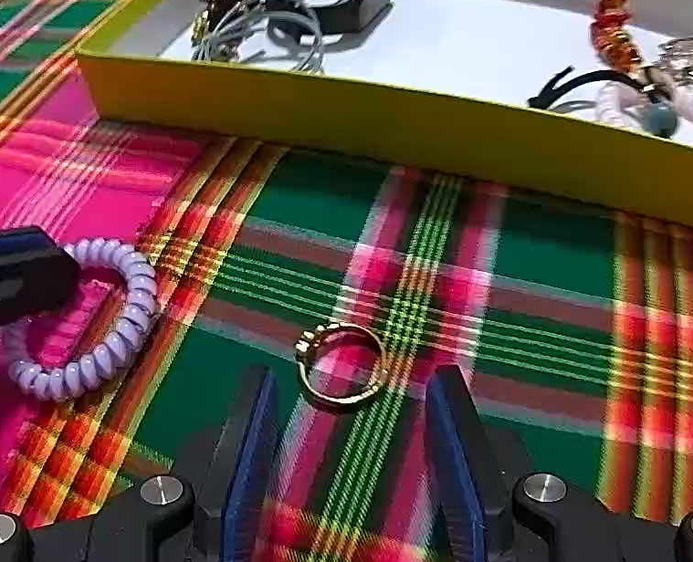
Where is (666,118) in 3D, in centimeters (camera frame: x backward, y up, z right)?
(-17.2, 5.7, 11.5)

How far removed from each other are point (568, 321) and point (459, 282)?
3.3 cm

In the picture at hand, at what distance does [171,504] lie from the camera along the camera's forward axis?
0.075 metres

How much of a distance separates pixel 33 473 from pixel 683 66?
11.54 inches

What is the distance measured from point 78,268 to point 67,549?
10.6cm

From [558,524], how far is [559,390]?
0.228 ft

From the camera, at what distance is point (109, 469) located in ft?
0.422

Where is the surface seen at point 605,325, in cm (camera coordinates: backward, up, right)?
(-14.4, -1.3, 7.2)

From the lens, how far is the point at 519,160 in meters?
0.166

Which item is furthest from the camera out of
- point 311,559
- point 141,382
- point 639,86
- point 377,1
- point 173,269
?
point 377,1

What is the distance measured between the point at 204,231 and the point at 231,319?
3.5 centimetres

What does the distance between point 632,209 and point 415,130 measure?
2.98 inches

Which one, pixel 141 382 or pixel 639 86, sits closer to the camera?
pixel 141 382

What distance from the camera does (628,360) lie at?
0.451 feet

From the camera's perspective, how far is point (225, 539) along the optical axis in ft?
0.237

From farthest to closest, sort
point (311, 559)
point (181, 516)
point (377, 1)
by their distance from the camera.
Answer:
point (377, 1) → point (311, 559) → point (181, 516)

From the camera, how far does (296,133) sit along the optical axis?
7.40 inches

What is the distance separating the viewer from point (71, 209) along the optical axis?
0.598ft

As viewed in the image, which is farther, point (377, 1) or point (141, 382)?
point (377, 1)

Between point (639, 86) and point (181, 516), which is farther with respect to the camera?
point (639, 86)

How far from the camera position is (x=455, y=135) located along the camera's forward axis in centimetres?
16.6

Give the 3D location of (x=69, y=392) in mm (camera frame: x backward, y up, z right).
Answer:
(-137, -31, -75)

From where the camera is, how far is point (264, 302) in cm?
15.6
